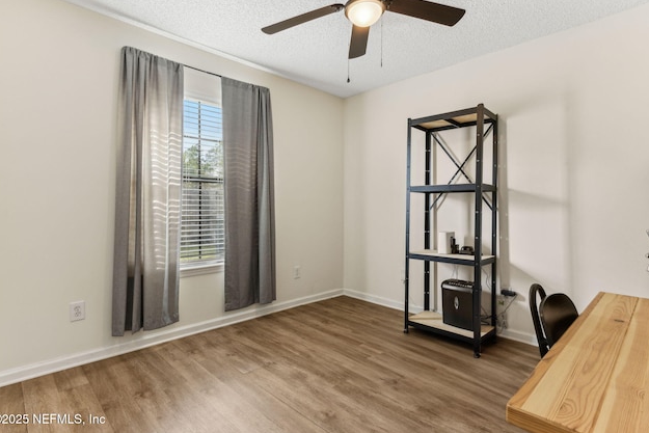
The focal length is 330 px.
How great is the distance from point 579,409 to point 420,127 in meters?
2.92

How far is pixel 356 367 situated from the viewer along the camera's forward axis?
95.0 inches

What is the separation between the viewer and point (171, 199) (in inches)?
111

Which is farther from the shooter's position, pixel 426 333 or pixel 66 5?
pixel 426 333

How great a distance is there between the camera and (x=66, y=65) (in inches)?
93.1

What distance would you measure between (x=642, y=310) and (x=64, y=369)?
3454 mm

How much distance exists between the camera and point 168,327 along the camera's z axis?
2891mm

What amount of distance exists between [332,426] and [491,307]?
6.39ft

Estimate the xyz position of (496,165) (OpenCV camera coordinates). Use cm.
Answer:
(156, -46, 302)

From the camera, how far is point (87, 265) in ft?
8.06

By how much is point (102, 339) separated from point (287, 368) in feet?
4.72

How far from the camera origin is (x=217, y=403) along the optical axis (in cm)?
197

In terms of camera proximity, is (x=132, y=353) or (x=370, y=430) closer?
(x=370, y=430)

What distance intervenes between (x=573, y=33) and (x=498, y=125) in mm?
820

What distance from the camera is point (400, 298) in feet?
12.5

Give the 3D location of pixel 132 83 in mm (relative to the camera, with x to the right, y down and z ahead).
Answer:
(-1490, -1030, 2582)

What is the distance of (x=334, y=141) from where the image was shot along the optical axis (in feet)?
14.1

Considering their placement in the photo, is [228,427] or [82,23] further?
[82,23]

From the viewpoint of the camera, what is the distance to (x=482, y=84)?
3152mm

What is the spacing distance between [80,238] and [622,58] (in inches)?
164

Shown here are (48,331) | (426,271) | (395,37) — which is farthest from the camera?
(426,271)

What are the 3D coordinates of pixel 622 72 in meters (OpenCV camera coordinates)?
(2.17, -1.05, 2.44)

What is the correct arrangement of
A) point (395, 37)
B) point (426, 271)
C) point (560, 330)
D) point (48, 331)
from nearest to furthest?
1. point (560, 330)
2. point (48, 331)
3. point (395, 37)
4. point (426, 271)
